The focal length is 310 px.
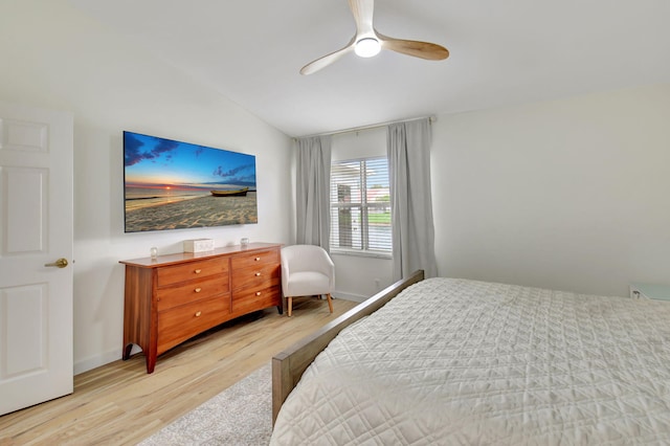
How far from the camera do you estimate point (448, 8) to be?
205cm

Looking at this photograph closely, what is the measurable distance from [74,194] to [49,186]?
1.22 ft

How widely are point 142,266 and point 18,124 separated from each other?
1.20m

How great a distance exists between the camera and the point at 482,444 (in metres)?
0.85

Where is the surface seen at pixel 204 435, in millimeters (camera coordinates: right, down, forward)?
(-727, 1183, 1705)

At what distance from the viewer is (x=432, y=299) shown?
1.98m

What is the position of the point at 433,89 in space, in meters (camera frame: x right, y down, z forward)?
(0.98, -1.32, 3.02)

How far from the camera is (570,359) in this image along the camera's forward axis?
1.24m

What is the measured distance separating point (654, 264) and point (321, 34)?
346 cm

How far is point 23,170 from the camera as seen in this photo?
1.98 m

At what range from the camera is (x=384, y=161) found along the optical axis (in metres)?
3.99

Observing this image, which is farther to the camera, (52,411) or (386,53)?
(386,53)

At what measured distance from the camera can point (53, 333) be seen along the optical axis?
209cm

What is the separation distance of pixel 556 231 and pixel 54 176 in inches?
166

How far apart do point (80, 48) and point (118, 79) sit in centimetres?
30

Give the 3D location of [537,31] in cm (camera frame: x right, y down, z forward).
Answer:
(143, -135, 215)

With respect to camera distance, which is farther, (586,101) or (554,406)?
(586,101)

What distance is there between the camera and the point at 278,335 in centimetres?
311

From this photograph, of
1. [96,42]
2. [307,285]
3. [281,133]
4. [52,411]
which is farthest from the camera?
[281,133]

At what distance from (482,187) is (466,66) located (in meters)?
1.30

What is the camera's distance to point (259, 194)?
13.3ft

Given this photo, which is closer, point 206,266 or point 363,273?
point 206,266

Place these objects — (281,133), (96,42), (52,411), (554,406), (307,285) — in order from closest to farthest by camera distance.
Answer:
(554,406) < (52,411) < (96,42) < (307,285) < (281,133)
